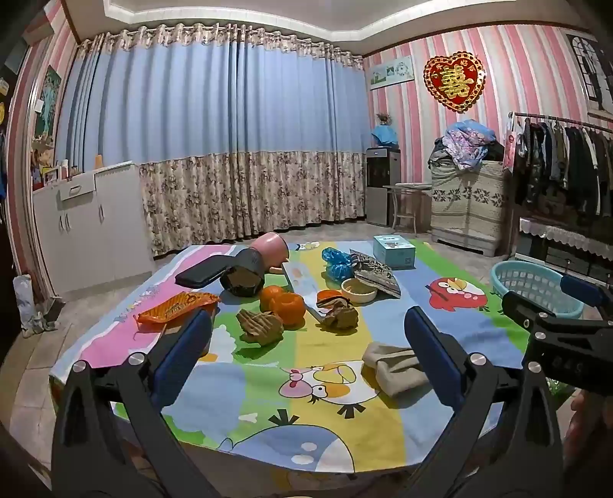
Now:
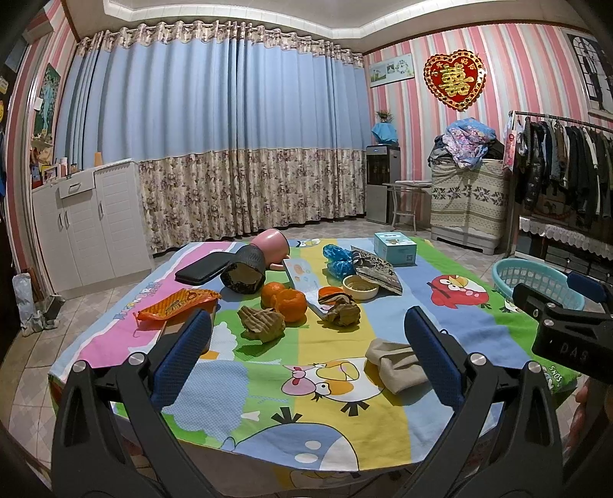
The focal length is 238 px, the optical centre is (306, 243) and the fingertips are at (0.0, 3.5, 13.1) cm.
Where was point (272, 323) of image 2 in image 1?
[271, 327]
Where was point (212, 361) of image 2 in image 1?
[211, 363]
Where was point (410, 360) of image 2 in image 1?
[406, 363]
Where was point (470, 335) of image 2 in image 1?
[467, 337]
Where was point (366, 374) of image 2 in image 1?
[363, 377]
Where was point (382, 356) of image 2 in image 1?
[378, 359]
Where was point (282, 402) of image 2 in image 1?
[279, 404]
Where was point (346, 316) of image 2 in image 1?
[344, 319]
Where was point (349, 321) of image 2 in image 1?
[347, 325]
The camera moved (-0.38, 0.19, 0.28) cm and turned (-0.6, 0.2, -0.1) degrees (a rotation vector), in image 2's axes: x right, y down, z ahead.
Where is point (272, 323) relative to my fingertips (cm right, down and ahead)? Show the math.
In image 1: (271, 327)
Lens distortion: small
Corrected for the turn = (271, 327) rotated by (0.6, -0.2, 0.1) degrees = (270, 324)
Parallax in x = 270 - 272 = -2 px, too small to triangulate
Depth by eye ≈ 26.5 cm
Right of the camera ≈ -3.9 cm
Down from the camera ≈ 9.4 cm
Offset = (right, down, depth) - fingertips = (-3.9, 9.4, 26.5) - (0.0, 3.5, 13.1) = (-3.9, 5.9, 13.4) cm
Between the fingers? no
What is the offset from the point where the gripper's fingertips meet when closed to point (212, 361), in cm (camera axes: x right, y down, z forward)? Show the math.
In image 1: (211, 363)
Lens distortion: too large to triangulate
Depth by eye ≈ 21.6 cm
Right of the camera ≈ -10.0 cm
Down from the camera ≈ 12.5 cm
Offset = (right, down, depth) - fingertips = (-10.0, 12.5, 21.6) - (0.0, 3.5, 13.1) = (-10.0, 9.0, 8.5) cm
Between the fingers? no
